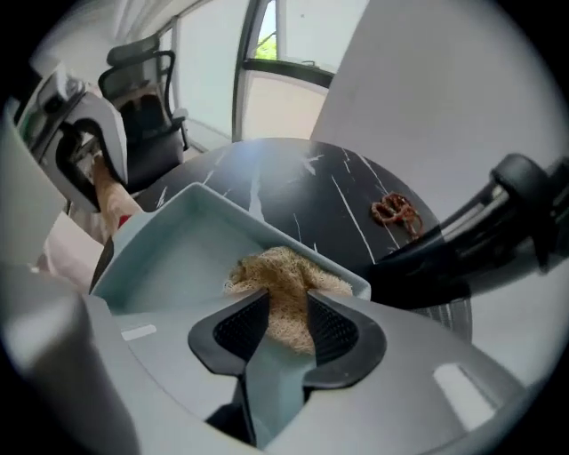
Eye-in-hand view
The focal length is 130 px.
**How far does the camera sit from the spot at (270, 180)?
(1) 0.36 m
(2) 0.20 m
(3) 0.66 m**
(2) 0.20 m

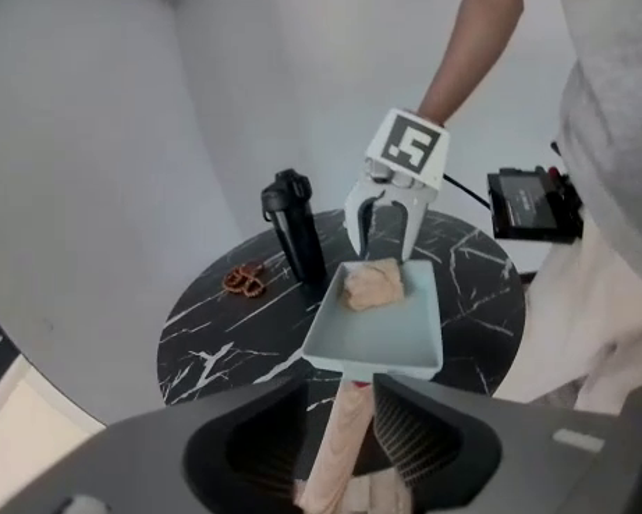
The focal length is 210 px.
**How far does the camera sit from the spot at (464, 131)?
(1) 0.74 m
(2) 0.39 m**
(1) 0.74 m

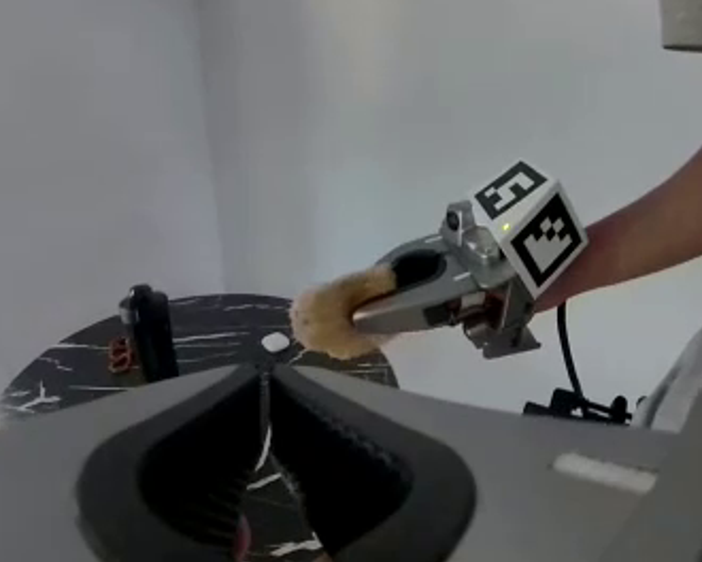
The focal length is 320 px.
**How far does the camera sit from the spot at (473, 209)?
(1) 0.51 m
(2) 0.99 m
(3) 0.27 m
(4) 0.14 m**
(3) 0.27 m

